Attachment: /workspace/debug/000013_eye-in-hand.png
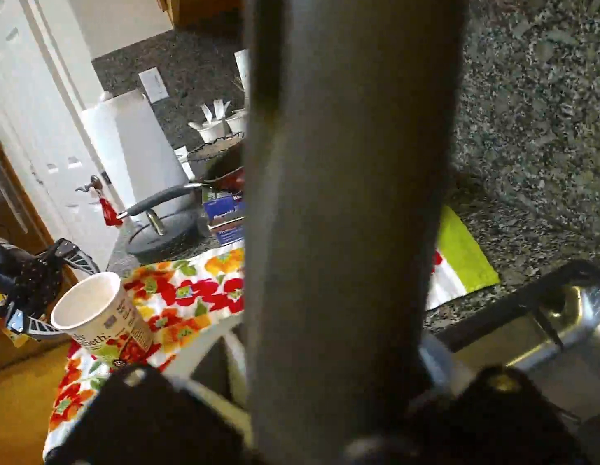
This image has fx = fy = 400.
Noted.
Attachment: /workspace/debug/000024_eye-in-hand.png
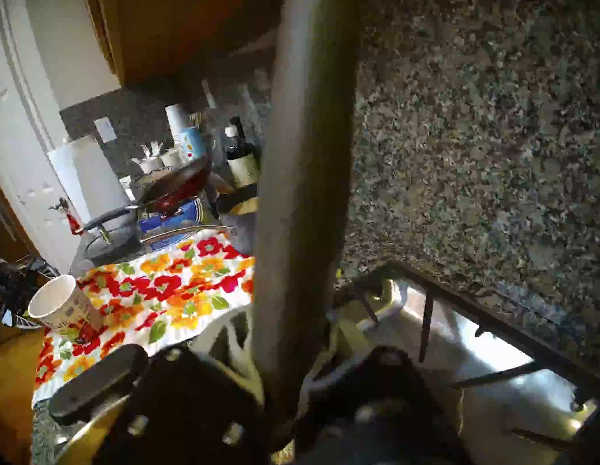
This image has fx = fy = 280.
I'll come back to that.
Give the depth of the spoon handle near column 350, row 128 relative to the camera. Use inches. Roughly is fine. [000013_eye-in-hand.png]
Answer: Somewhere near 2 inches.
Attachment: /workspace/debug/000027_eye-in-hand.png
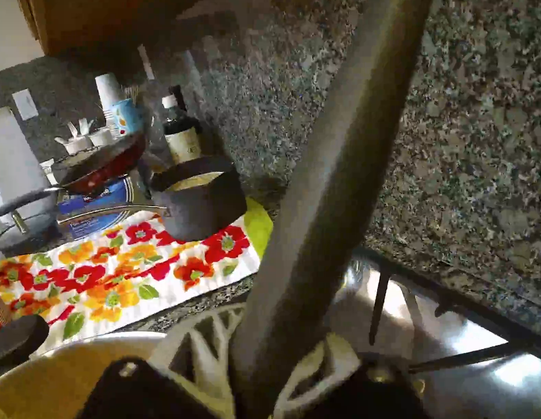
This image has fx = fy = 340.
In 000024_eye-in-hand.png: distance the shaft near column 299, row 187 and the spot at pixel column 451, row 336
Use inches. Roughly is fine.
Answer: Around 13 inches, point to point.
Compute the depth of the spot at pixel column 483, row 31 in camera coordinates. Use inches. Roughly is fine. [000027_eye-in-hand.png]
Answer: It's 9 inches away.
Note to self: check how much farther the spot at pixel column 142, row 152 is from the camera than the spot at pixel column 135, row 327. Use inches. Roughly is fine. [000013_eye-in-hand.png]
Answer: That's about 14 inches.
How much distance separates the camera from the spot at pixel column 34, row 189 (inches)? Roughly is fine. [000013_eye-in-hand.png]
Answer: Around 78 inches.
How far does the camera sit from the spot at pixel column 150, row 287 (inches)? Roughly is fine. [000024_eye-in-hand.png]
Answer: Around 20 inches.
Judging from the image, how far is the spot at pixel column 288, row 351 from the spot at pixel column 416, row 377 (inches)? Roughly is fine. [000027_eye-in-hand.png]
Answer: Approximately 9 inches.
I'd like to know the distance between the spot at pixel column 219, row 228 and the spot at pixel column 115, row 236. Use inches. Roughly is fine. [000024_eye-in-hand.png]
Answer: 15 inches
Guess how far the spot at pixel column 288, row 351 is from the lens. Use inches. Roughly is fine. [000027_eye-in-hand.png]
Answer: The depth is 3 inches.
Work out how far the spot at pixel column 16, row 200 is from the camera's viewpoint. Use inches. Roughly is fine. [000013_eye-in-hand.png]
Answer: It's about 80 inches away.
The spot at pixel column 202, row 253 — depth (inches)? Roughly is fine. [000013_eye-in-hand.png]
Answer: Roughly 26 inches.
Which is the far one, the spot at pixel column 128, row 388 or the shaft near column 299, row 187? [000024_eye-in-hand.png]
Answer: The spot at pixel column 128, row 388 lies farther out.
